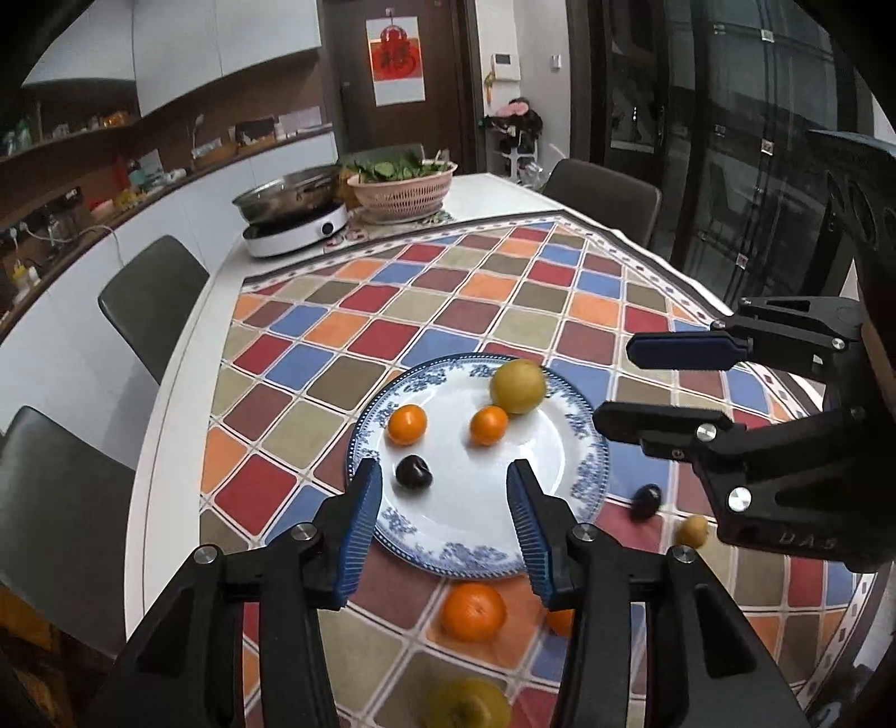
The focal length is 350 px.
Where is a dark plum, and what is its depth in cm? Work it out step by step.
Position in the image: (413, 472)
Edges: (400, 461), (427, 487)
Size in the image = √((427 - 400)² + (487 - 461)²) = 37 px
True size ≈ 2.8 cm
Depth = focal length × true size / size in the image = 350 × 2.8 / 37 = 26.5 cm
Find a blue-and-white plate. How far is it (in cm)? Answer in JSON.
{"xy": [588, 465], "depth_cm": 25.2}
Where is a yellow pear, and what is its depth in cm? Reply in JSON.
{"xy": [518, 387], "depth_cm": 27.9}
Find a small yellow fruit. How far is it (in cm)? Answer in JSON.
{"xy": [692, 531], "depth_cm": 18.8}
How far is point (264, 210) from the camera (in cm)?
57.6
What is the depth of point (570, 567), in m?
0.072
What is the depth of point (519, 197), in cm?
80.4
